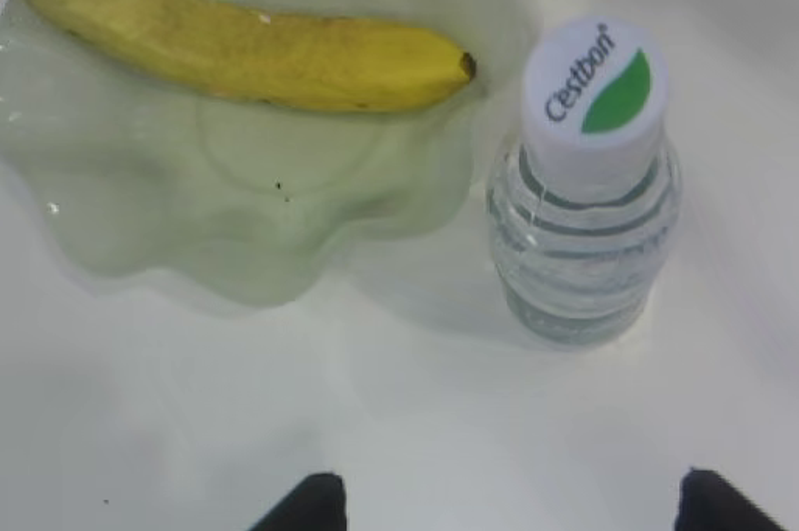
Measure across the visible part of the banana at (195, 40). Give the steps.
Physical span ≈ 18.2 cm
Edge pixels: (38, 13), (464, 86)
Span in pixels = √((464 − 38)² + (86 − 13)²) = 432 px
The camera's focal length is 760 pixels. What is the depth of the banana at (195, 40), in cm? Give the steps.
Distance = focal length × physical span / span in pixels = 760 × 18.2 / 432 = 32.0 cm
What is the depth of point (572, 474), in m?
0.318
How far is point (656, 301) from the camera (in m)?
0.331
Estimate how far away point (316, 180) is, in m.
0.353
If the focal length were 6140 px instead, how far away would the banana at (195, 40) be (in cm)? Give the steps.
Distance = focal length × physical span / span in pixels = 6140 × 18.2 / 432 = 258.7 cm
